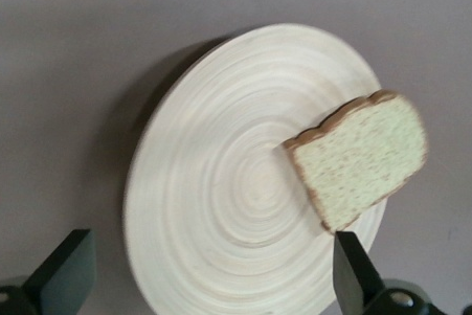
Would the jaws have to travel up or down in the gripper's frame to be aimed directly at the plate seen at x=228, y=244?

down

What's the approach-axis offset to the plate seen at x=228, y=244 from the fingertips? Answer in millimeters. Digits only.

213

